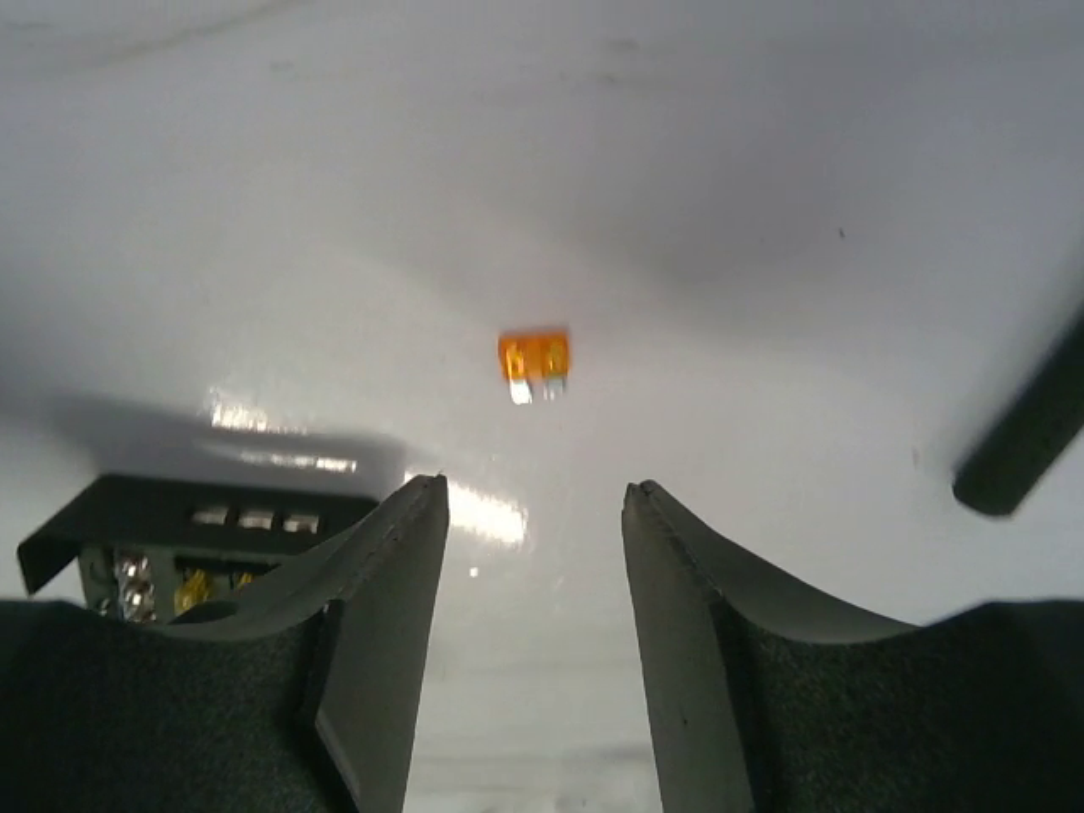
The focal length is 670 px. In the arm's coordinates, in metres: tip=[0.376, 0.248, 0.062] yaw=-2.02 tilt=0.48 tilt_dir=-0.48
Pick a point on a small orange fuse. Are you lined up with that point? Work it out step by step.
Small orange fuse: pixel (536, 359)
Where the gripper would land: (526, 411)
Gap right in the picture ≈ 0.003 m
Gap up in the picture ≈ 0.016 m
Picture right, in the arm's axes = (cos(yaw), sin(yaw)) = (cos(-2.02), sin(-2.02)) = (-0.434, -0.901)
Picture up, in the arm's axes = (-sin(yaw), cos(yaw)) = (0.901, -0.434)
Move = gap right × picture right + gap up × picture up = 0.003 × (-0.434, -0.901) + 0.016 × (0.901, -0.434) = (0.013, -0.010) m
New position = tip + move = (0.376, 0.248) + (0.013, -0.010) = (0.389, 0.238) m
Distance to move = √(0.013² + (-0.010)²) = 0.016 m
Lined up (within 0.02 m)? 0.016 < 0.02, so yes
